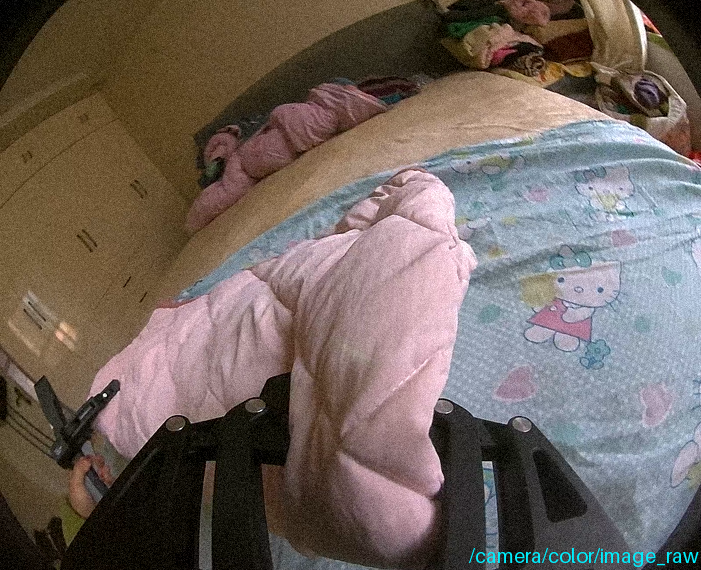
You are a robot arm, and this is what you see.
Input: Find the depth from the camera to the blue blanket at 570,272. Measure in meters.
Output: 0.18
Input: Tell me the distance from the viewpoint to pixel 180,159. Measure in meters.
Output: 2.06
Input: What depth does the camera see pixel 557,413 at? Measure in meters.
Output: 0.12
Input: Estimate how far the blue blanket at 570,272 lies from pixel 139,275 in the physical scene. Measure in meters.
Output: 2.62
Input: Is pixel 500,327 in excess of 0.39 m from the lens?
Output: Nope.
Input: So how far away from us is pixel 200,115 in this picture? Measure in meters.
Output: 1.74
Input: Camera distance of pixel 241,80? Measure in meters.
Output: 1.53
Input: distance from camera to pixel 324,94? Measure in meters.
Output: 0.99
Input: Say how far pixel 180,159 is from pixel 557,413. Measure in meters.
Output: 2.98
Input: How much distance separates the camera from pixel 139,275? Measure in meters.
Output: 1.84
